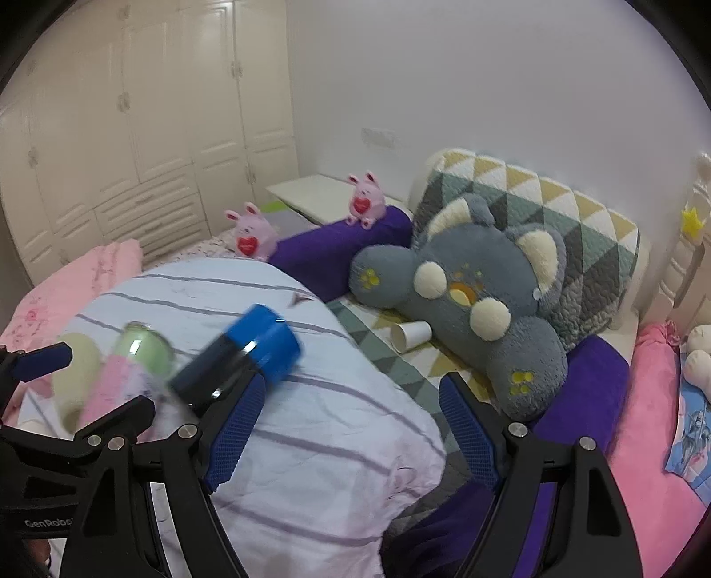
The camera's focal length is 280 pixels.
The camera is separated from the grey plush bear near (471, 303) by 568 mm.
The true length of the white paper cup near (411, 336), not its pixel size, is 106 mm.
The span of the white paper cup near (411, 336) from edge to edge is 70 mm.
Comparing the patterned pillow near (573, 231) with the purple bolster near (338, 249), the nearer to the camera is the patterned pillow.
